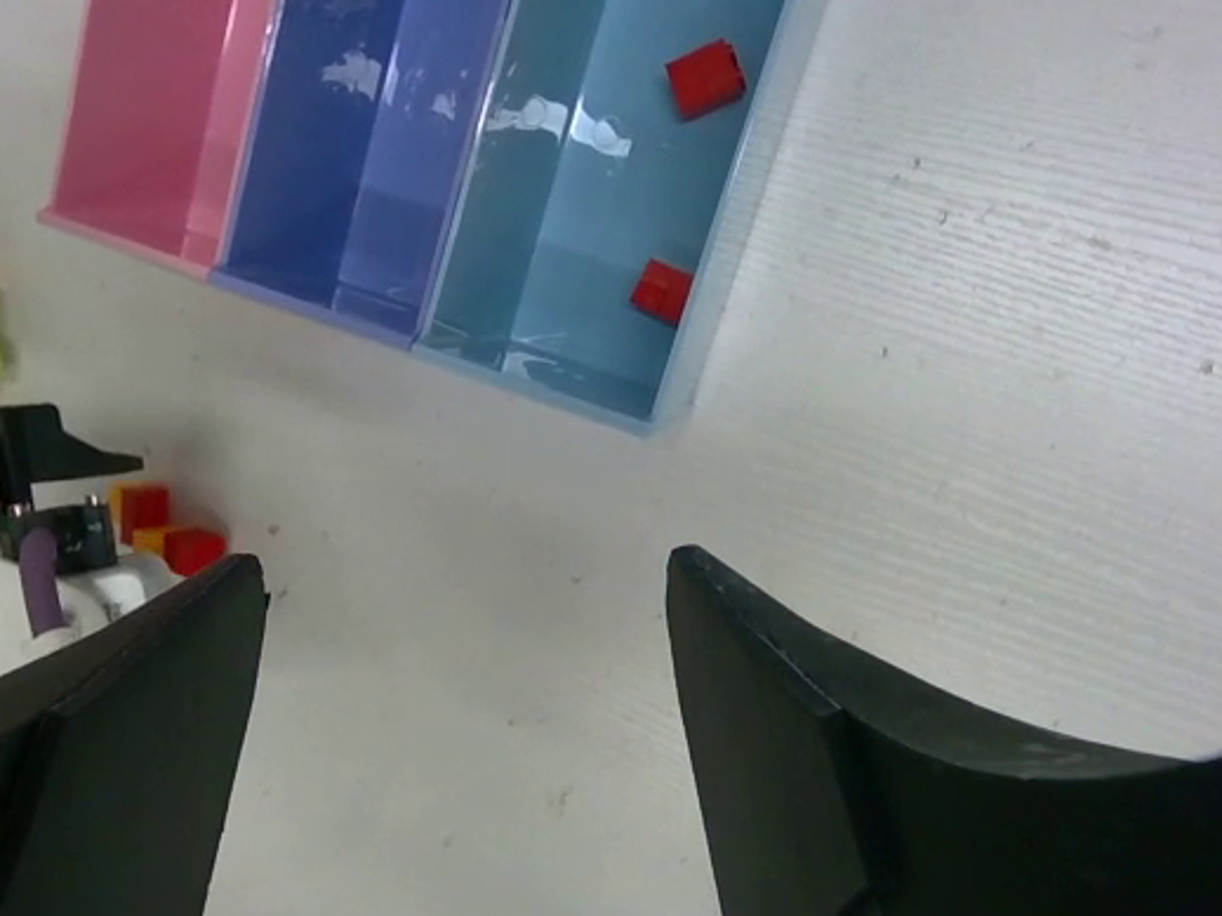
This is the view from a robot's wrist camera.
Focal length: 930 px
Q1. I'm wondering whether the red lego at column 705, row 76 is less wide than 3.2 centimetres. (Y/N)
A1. Y.

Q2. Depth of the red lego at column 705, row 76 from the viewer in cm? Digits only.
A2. 28.7

